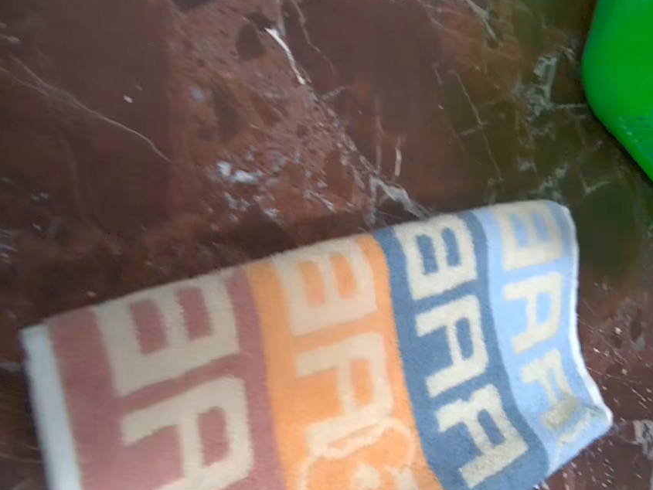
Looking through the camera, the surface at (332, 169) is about 24 cm away.
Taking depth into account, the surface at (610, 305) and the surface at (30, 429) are 33 cm apart.
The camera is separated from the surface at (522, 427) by 25 cm.
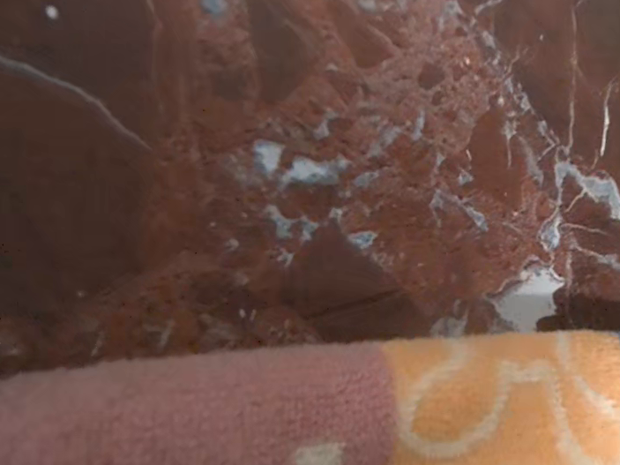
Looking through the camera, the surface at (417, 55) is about 14 cm away.
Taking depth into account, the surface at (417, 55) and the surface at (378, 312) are 6 cm apart.
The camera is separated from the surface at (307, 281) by 13 cm.
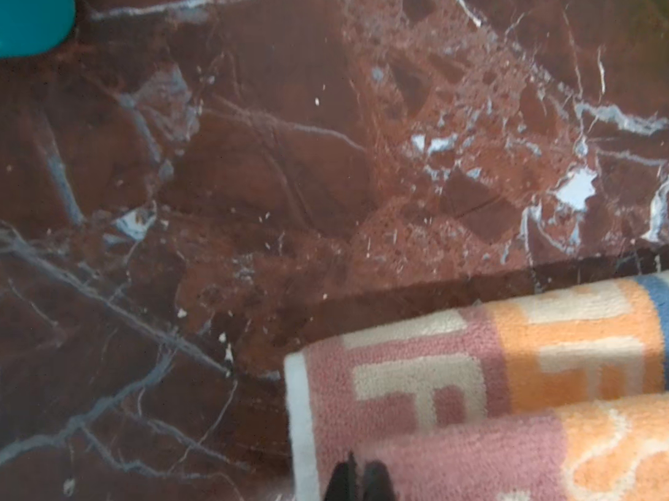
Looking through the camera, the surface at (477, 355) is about 13 cm away.
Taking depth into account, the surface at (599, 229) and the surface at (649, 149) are 5 cm apart.
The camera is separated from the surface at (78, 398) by 14 cm.
